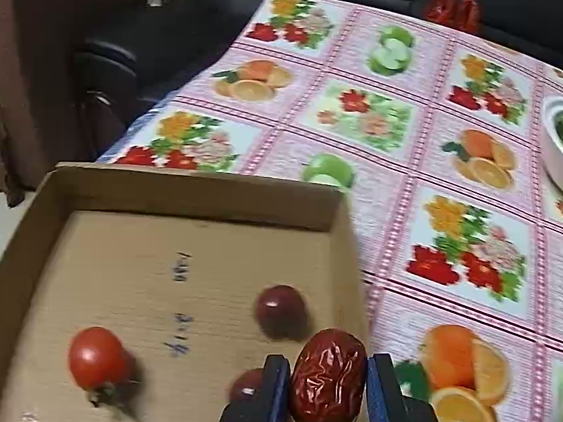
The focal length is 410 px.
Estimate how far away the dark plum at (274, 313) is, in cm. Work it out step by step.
Physical span ≈ 3.1 cm
Opposite edges: (253, 313), (309, 313)
Span in the image = 309 - 253 = 56 px
Distance from the camera = focal length × physical span / span in the image = 410 × 3.1 / 56 = 22.7 cm
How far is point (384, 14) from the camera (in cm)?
44.8
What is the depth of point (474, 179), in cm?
35.0
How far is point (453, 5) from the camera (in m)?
1.057
